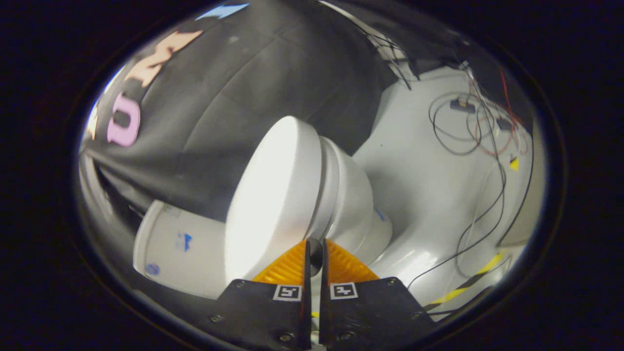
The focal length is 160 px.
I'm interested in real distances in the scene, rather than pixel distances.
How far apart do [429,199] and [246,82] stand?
76.7 centimetres

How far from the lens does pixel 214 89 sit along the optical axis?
41.5cm

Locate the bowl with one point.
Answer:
[353, 204]

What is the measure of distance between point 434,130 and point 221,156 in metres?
0.870

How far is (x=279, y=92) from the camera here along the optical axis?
510 millimetres

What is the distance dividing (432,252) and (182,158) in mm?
1000

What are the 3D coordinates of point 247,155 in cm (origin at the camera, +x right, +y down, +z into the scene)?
(-29.9, -13.1, 64.6)

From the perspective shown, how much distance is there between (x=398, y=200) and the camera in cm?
47.2

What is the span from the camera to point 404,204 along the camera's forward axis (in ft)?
1.460

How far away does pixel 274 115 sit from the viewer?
0.569 meters

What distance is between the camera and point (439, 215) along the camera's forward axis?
33.0cm

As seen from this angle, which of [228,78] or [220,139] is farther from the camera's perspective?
[220,139]

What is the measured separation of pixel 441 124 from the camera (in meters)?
0.416

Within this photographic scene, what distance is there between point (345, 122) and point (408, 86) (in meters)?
0.446

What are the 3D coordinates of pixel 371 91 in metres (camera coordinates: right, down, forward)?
(0.267, -0.506, 0.628)

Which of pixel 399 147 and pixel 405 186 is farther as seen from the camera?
pixel 399 147

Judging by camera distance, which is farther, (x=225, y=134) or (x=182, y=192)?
(x=182, y=192)

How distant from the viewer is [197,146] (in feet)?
1.749
